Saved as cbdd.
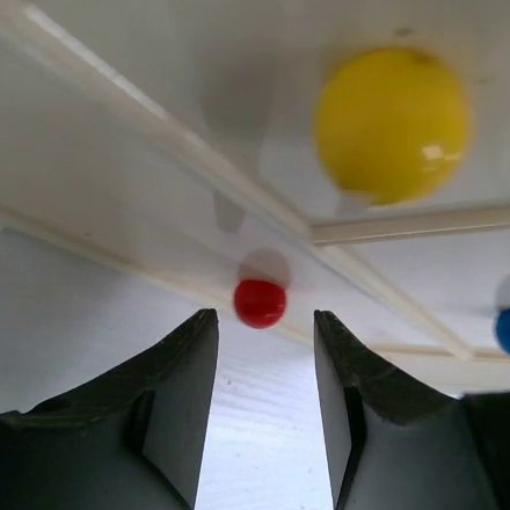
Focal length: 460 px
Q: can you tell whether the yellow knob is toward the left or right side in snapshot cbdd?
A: Right.
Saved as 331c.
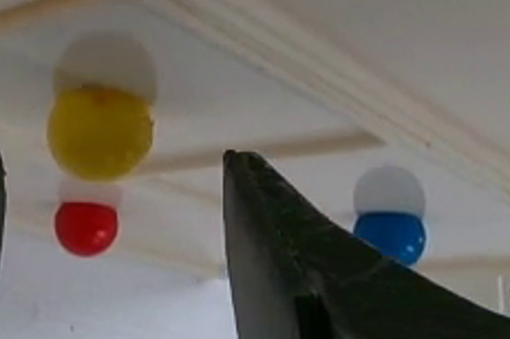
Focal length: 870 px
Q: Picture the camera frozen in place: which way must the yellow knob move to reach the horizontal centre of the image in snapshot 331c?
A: Right.
